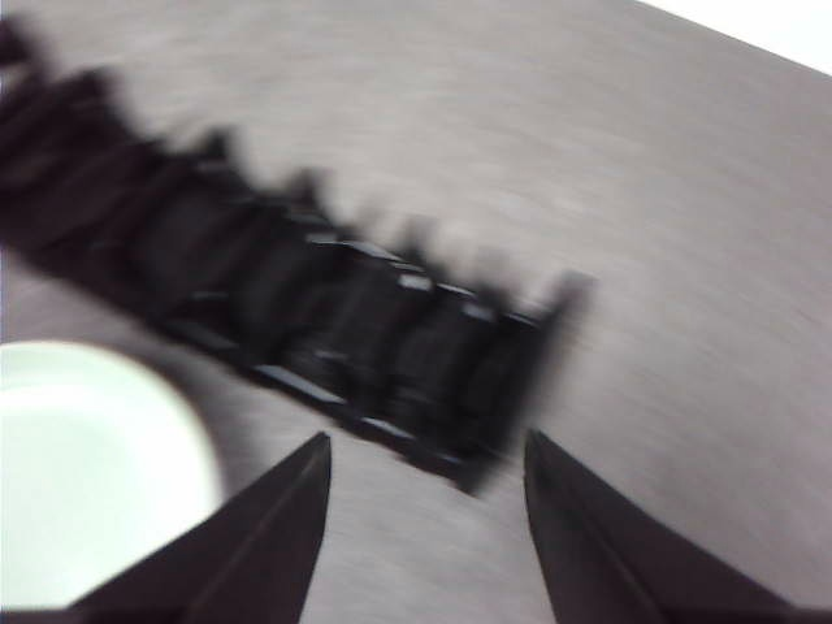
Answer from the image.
Prompt: What would it take, sideways and vertically, for the arm to point at the green plate at (91, 460)? Tell me briefly.
Response: Move 18.1 cm to the left and 11.9 cm down.

Prompt: Give the along-axis distance from the fingertip plane to the green plate at (91, 460). Tell me briefly.
Response: Around 16.4 cm forward.

